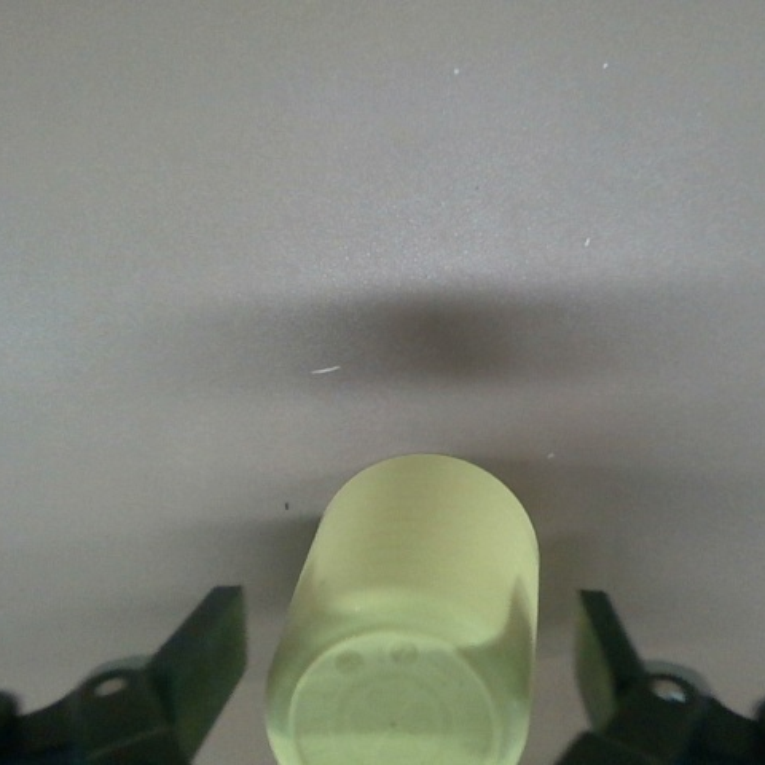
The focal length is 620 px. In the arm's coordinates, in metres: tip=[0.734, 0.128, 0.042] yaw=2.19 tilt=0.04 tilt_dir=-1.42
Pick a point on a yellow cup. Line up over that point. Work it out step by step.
Yellow cup: at (408, 612)
Going straight down, the gripper lands at: (416, 609)
Gap right in the image ~ 0.003 m
Gap up in the image ~ 0.018 m
Image right, in the arm's axes = (cos(yaw), sin(yaw)) = (cos(2.19), sin(2.19)) = (-0.580, 0.814)
Image up, in the arm's axes = (-sin(yaw), cos(yaw)) = (-0.814, -0.580)
Move = gap right * image right + gap up * image up = 0.003 * (-0.580, 0.814) + 0.018 * (-0.814, -0.580) = (-0.016, -0.008) m
Target = tip + move = (0.734, 0.128) + (-0.016, -0.008) = (0.718, 0.120) m
Distance to move = sqrt((-0.016)**2 + (-0.008)**2) = 0.018 m
Lined up before moving (within 0.02 m)? 0.018 < 0.02, so yes
